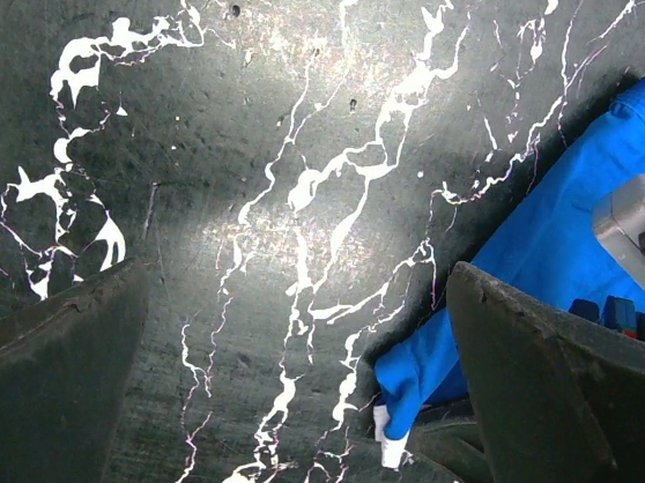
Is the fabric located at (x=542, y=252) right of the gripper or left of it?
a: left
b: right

b

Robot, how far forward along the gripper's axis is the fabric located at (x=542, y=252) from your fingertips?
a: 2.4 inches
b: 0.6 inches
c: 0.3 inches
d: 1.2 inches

a

